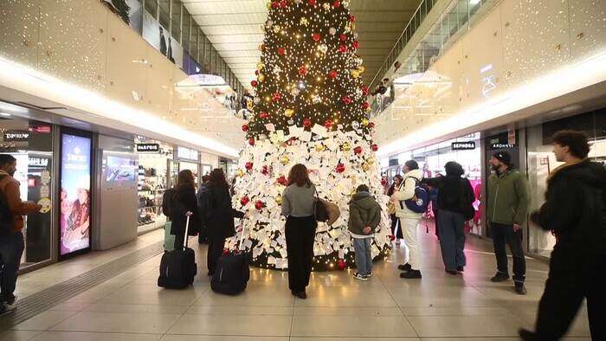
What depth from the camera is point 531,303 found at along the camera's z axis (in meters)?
4.00

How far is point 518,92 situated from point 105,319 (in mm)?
6122

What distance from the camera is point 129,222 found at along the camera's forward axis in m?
8.40

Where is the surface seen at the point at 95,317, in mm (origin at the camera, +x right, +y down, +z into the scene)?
(-2027, 1435, 3652)

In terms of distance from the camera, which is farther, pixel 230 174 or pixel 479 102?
pixel 230 174

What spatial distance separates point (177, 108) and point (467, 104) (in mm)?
6757

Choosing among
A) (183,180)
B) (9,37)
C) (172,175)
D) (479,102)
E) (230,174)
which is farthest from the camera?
(230,174)

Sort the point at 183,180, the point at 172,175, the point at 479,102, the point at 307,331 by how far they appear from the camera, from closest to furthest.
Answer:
1. the point at 307,331
2. the point at 183,180
3. the point at 479,102
4. the point at 172,175

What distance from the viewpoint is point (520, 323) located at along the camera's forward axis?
3439 millimetres

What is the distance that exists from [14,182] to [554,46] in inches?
255

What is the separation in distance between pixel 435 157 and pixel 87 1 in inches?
411

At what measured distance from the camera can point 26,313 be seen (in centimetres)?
378

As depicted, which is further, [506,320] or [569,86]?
[569,86]

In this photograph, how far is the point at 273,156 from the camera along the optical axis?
18.2ft

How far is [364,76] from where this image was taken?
20.9 meters

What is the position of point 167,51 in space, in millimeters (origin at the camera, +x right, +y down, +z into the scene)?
(-3344, -2938, 9219)

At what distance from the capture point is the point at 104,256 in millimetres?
6844

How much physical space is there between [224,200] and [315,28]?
3.01 m

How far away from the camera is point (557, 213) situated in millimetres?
2428

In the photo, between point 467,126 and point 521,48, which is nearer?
point 521,48

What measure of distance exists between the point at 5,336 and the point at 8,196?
4.36 feet

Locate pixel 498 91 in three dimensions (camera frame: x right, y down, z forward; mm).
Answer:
(3234, -1312, 6188)

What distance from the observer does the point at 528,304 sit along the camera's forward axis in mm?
3973
